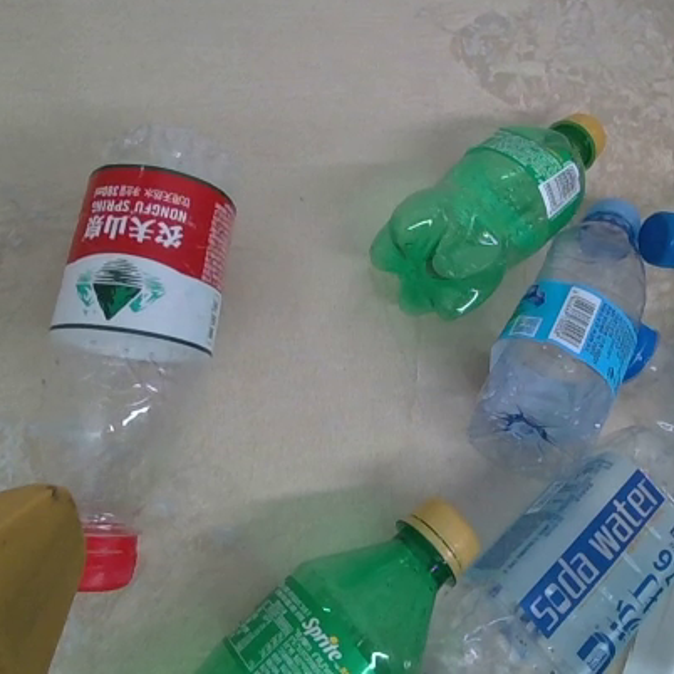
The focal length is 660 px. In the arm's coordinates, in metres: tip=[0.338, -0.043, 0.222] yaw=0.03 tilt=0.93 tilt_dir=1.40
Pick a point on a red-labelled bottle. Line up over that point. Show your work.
Red-labelled bottle: pixel (139, 272)
Where the gripper would land: (269, 555)
Error right in the image: about -0.060 m
Error up in the image: about 0.090 m
Image right, in the arm's axes = (cos(yaw), sin(yaw)) = (cos(0.03), sin(0.03)) = (1.000, 0.030)
Image up, in the arm's axes = (-sin(yaw), cos(yaw)) = (-0.030, 1.000)
Move = error right * image right + error up * image up = -0.060 * (1.000, 0.030) + 0.090 * (-0.030, 1.000) = (-0.063, 0.088) m
Target = tip + move = (0.338, -0.043) + (-0.063, 0.088) = (0.275, 0.045) m
Distance to move = sqrt((-0.063)^2 + 0.088^2) = 0.108 m
Lined up already (within 0.02 m)? 0.108 >= 0.02, so no
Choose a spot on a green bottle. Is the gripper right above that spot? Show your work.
Green bottle: pixel (487, 205)
Where the gripper would land: (269, 555)
Error right in the image: about 0.079 m
Error up in the image: about 0.145 m
Image right, in the arm's axes = (cos(yaw), sin(yaw)) = (cos(0.03), sin(0.03)) = (1.000, 0.030)
Image up, in the arm's axes = (-sin(yaw), cos(yaw)) = (-0.030, 1.000)
Move = error right * image right + error up * image up = 0.079 * (1.000, 0.030) + 0.145 * (-0.030, 1.000) = (0.075, 0.147) m
Target = tip + move = (0.338, -0.043) + (0.075, 0.147) = (0.413, 0.104) m
Distance to move = sqrt(0.075^2 + 0.147^2) = 0.165 m
Lined up (within 0.02 m)? 0.165 >= 0.02, so no
